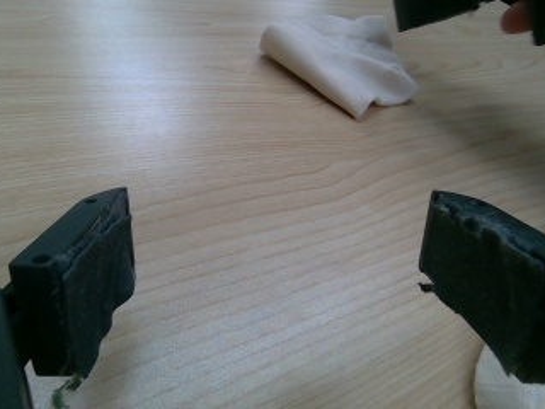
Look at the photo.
(1) Camera-to-folded sock at (343, 55) range? A rough figure will do.
Solution: 244 millimeters
(2) depth from camera for the spot at pixel (155, 336)
A rough figure will do.
Solution: 112 millimeters
(3) Which is closest to the camera between the spot at pixel (203, 196) and the spot at pixel (484, 91)?
Solution: The spot at pixel (203, 196)
